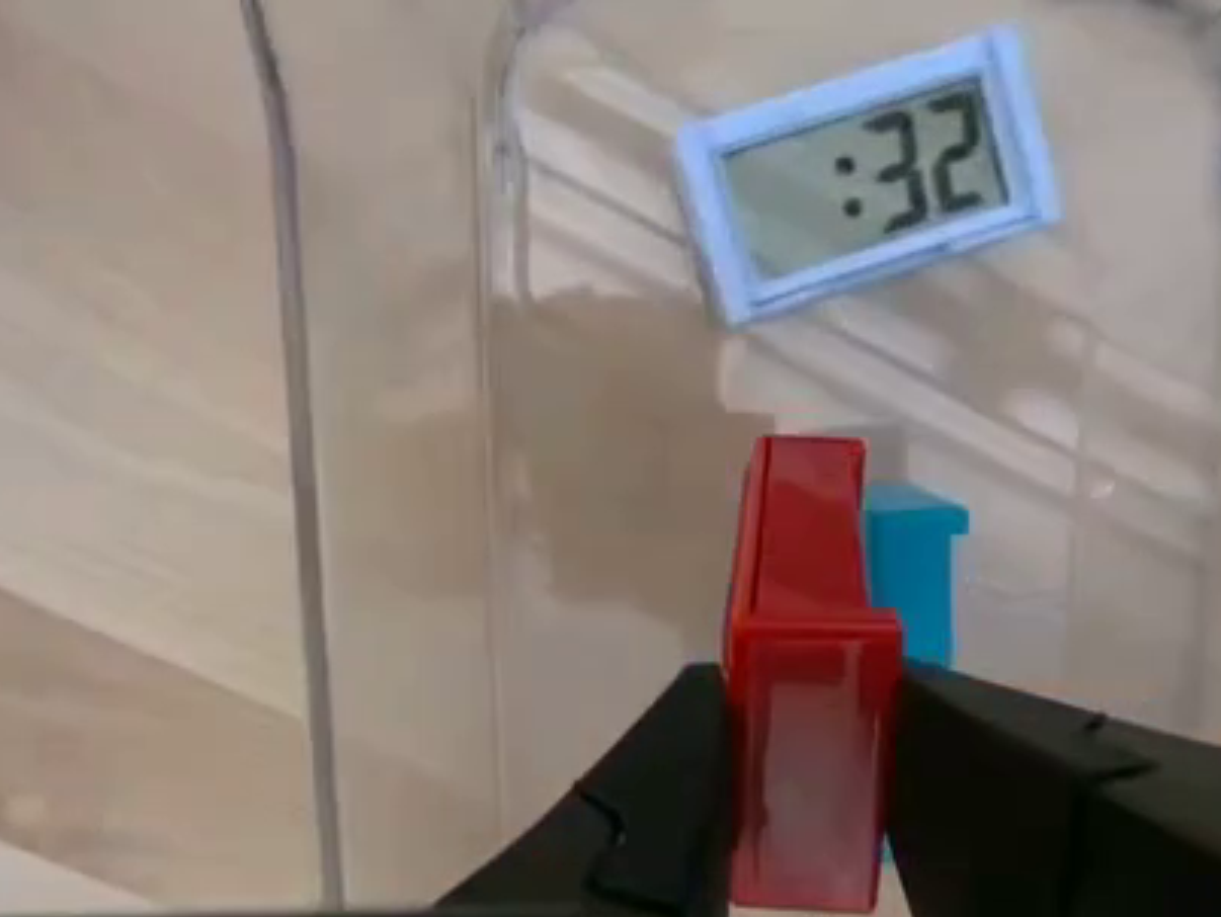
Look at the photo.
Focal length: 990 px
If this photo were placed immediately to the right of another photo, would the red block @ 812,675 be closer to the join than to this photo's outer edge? No.
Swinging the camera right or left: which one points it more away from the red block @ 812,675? Left.
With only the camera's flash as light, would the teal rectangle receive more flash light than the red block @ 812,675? No.
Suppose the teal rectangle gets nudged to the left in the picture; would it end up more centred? Yes.
